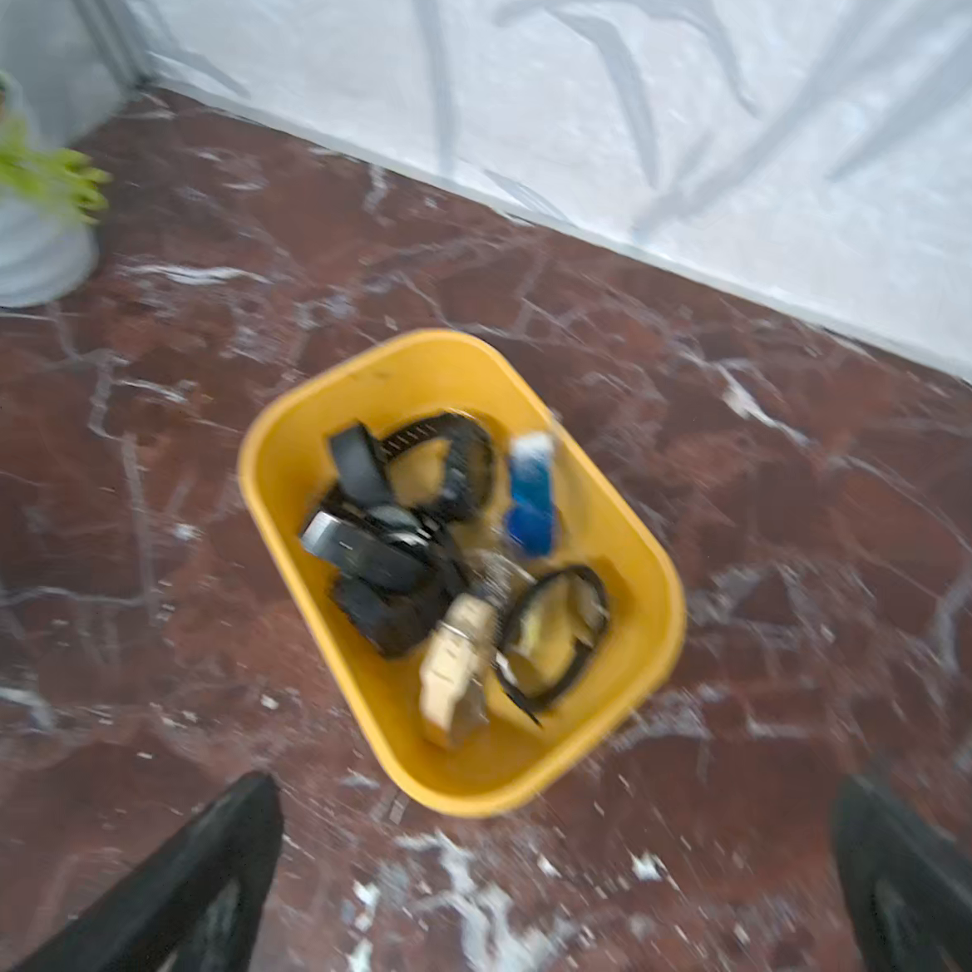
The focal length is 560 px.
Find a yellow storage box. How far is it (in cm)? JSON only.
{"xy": [423, 374], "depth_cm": 37.9}
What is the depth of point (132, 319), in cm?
44.4
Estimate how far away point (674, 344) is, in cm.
45.3
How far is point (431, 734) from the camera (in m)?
0.29
